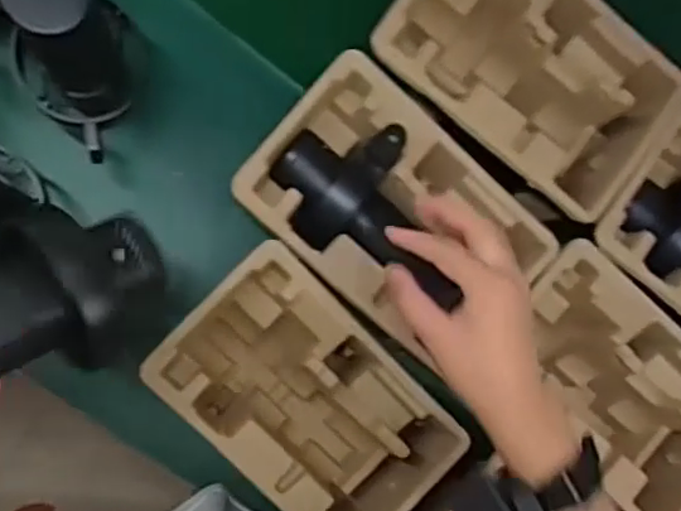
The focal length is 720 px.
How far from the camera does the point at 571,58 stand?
0.63 m

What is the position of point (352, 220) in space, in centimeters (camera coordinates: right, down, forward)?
(0.9, -2.1, 56.9)

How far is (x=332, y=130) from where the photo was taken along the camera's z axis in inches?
25.26

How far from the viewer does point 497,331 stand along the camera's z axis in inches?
17.13

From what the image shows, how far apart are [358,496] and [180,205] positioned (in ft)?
1.01

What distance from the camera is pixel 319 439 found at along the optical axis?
637 millimetres

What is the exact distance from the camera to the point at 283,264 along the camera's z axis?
1.791 feet

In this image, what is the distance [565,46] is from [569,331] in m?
0.23

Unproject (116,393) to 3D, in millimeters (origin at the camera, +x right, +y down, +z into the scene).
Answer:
(-194, 122, 604)

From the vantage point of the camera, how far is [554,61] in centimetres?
63.5

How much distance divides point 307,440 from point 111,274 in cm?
28.3

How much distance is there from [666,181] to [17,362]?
54.6 centimetres

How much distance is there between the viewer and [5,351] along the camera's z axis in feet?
1.25

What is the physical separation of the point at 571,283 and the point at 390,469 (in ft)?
0.71

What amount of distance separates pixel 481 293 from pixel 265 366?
26.0cm

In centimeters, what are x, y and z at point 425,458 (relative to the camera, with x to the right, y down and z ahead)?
(7.0, 16.9, 57.0)

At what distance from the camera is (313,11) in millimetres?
928

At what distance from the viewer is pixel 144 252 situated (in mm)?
439
